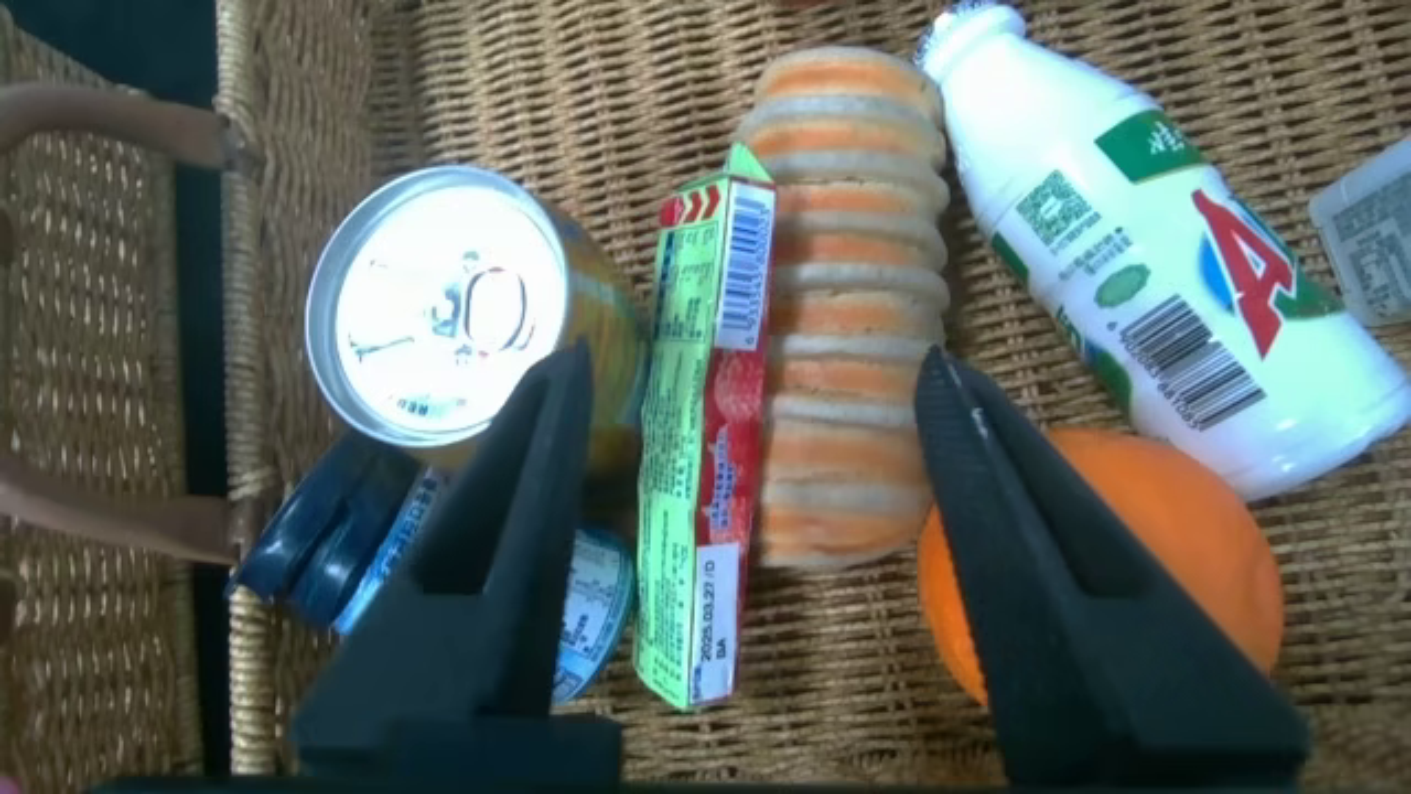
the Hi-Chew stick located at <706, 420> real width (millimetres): 31
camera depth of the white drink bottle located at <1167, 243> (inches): 6.5
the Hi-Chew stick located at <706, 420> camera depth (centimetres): 17.0
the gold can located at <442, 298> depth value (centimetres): 14.9
